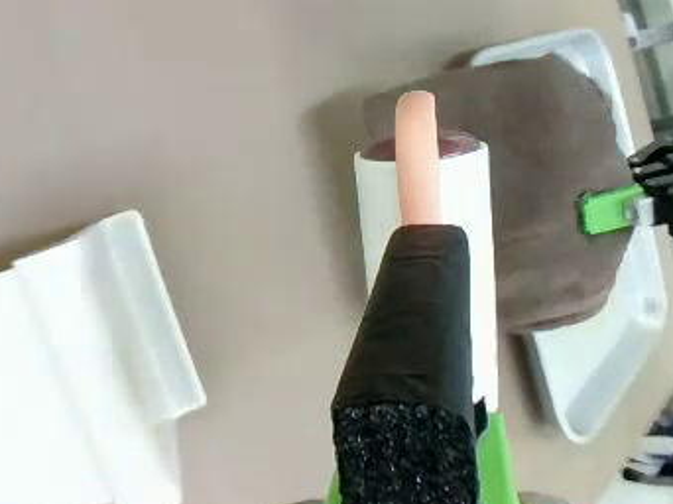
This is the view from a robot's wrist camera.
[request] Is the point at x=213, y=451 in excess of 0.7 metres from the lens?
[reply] Nope
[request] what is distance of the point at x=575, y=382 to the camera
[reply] 0.654 metres
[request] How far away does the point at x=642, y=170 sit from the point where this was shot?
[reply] 0.407 metres
